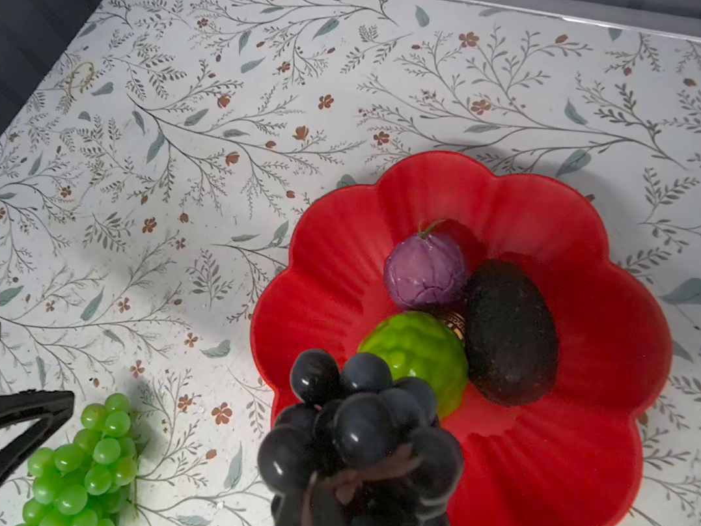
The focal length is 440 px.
Does dragging the dark brown-black oval avocado rightward take it away from the middle of the image? yes
If the image is split into two equal columns numbered 0 and 1 from the left, which holds the dark brown-black oval avocado, column 1 or column 0? column 1
